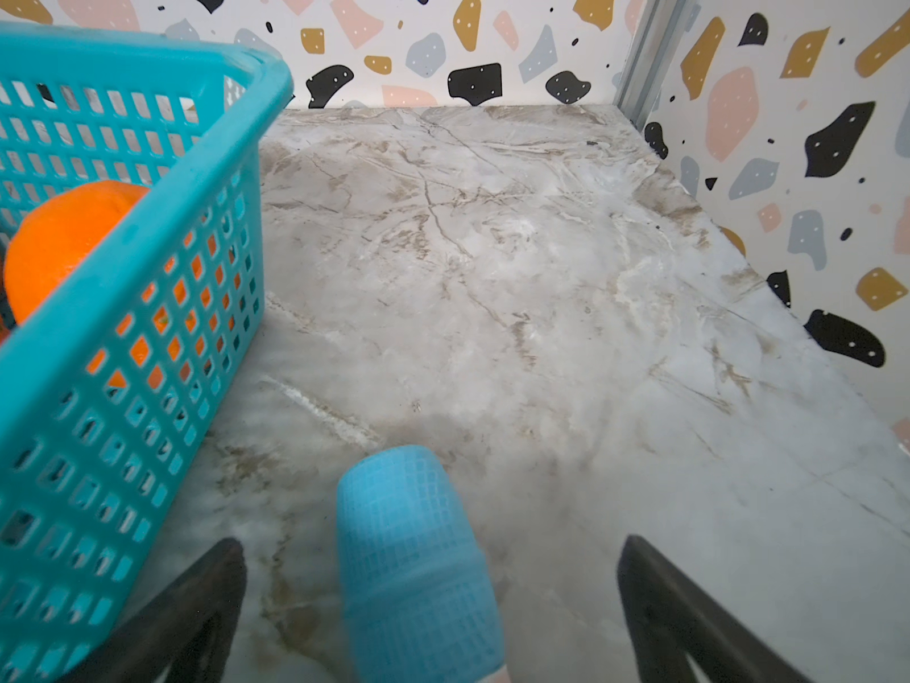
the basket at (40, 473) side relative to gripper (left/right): Left
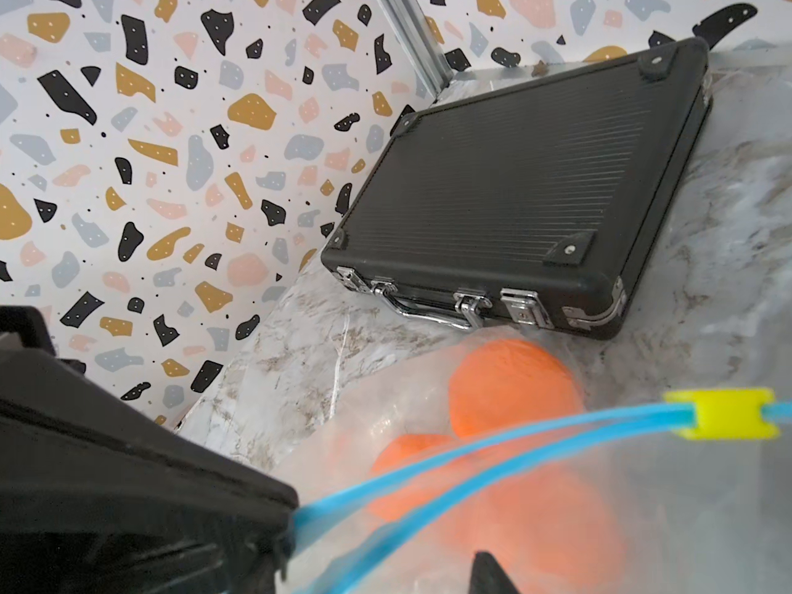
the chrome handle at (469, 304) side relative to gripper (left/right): Right
